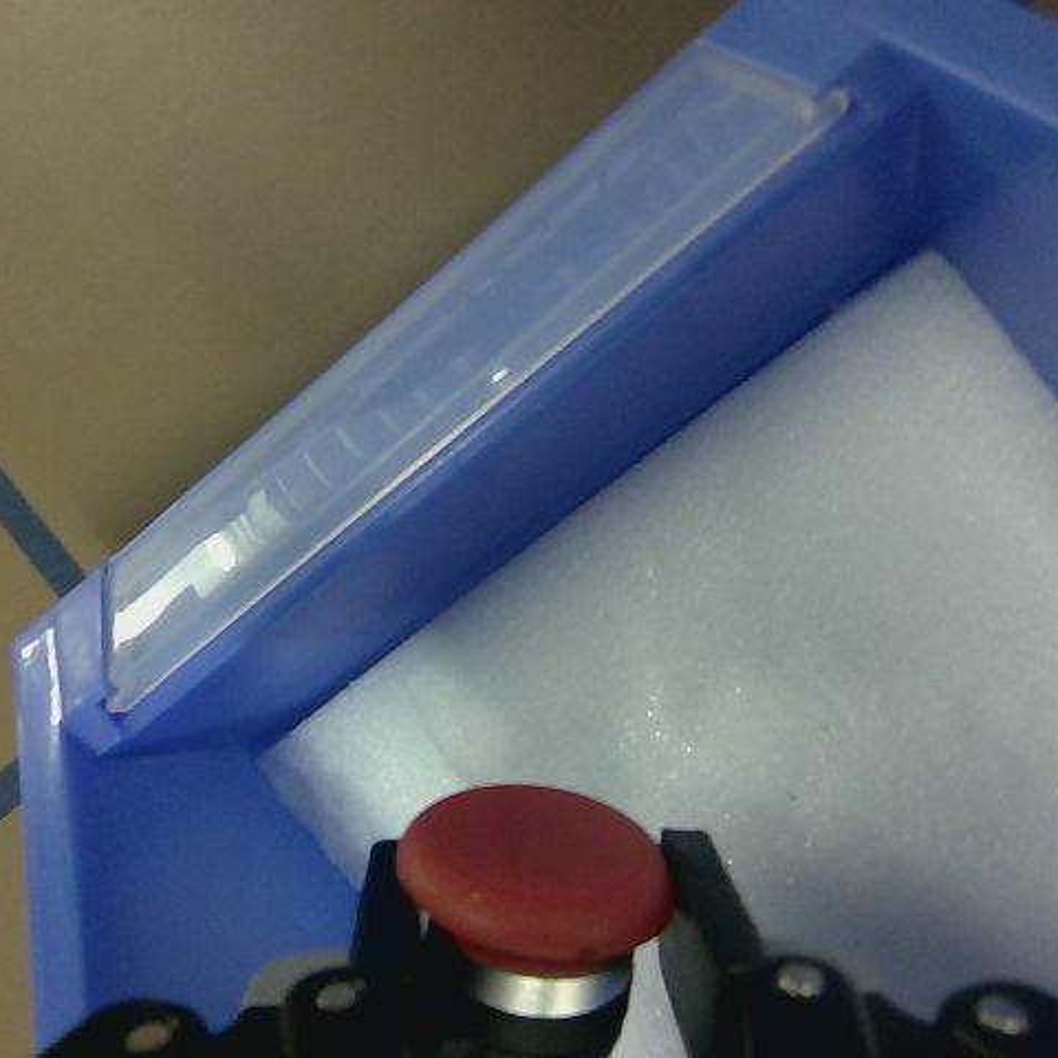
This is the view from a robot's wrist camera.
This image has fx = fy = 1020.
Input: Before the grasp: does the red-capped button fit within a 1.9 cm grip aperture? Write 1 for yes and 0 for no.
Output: 0
